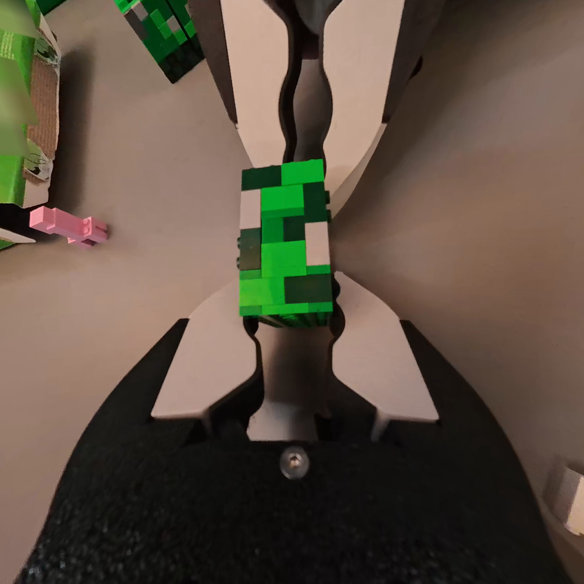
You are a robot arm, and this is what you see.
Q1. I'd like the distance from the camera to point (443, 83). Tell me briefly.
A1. Close to 15.3 centimetres.

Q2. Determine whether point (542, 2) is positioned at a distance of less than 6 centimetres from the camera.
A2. no

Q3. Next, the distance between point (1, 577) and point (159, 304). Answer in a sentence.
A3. I get 21.0 centimetres.

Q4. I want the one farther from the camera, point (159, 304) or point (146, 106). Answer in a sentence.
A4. Point (146, 106) sits farther back.

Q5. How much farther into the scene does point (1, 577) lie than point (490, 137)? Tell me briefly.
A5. About 2.7 centimetres further away.

